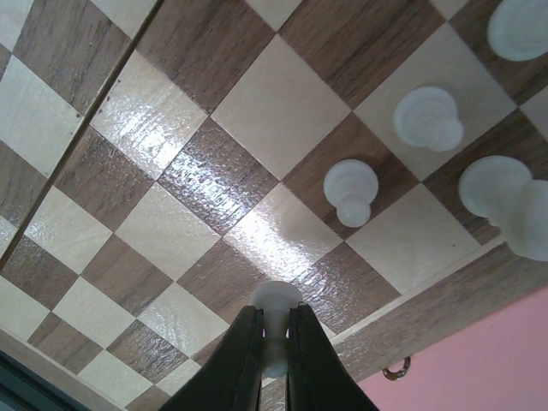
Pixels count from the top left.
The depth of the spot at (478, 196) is 9.0cm.
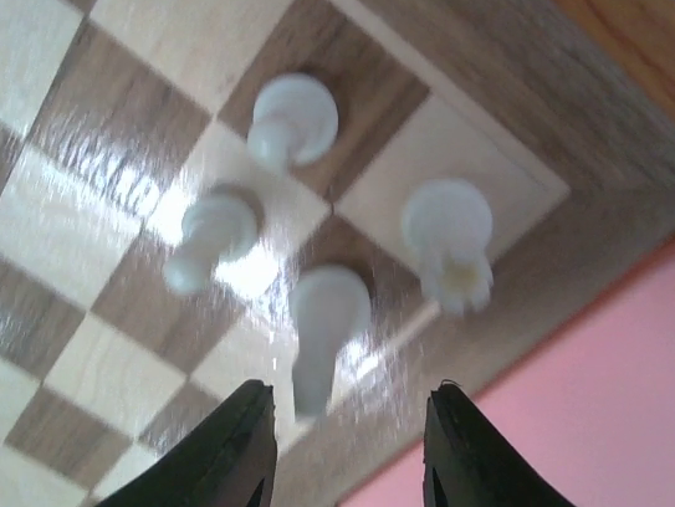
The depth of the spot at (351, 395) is 12.2cm.
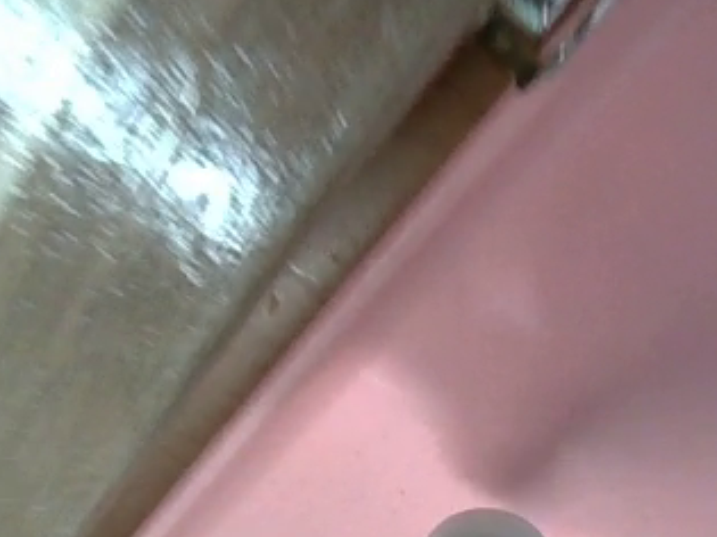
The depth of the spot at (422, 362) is 10.7cm.
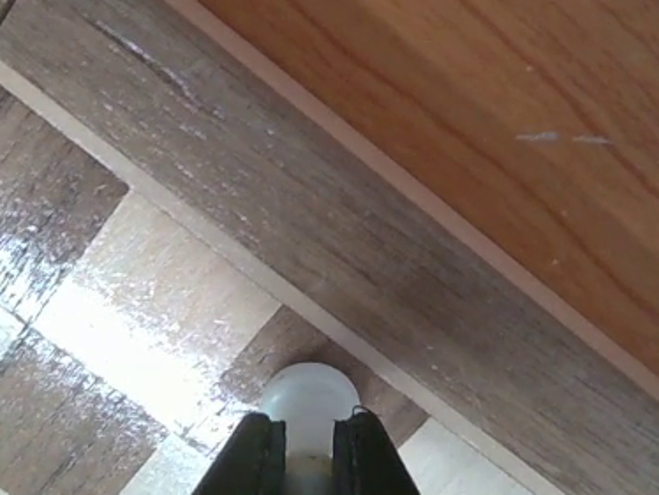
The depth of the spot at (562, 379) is 10.8cm.
